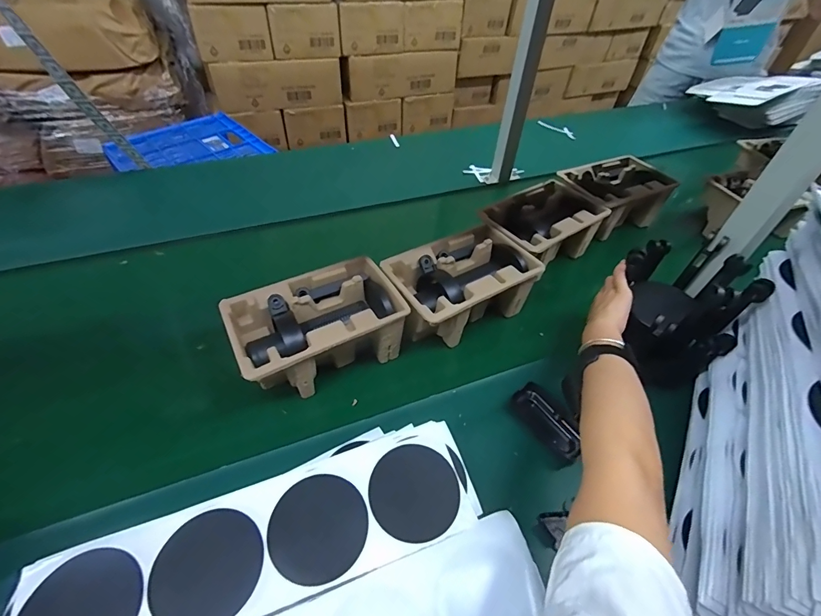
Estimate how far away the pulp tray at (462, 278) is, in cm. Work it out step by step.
Opposite edges: (407, 322), (545, 265)
Actual span ≈ 24.3 cm
Span in pixels = √((545 - 407)² + (322 - 265)²) = 149 px
Focal length ≈ 390 px
Distance = focal length × actual span / span in pixels = 390 × 24.3 / 149 = 63.6 cm
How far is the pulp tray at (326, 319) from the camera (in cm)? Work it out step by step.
Opposite edges: (235, 358), (407, 303)
Actual span ≈ 25.9 cm
Span in pixels = √((407 - 235)² + (358 - 303)²) = 181 px
Distance = focal length × actual span / span in pixels = 390 × 25.9 / 181 = 55.8 cm
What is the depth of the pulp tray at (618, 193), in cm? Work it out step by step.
Opposite edges: (556, 173), (678, 185)
Actual span ≈ 26.6 cm
Span in pixels = √((678 - 556)² + (185 - 173)²) = 123 px
Distance = focal length × actual span / span in pixels = 390 × 26.6 / 123 = 84.3 cm
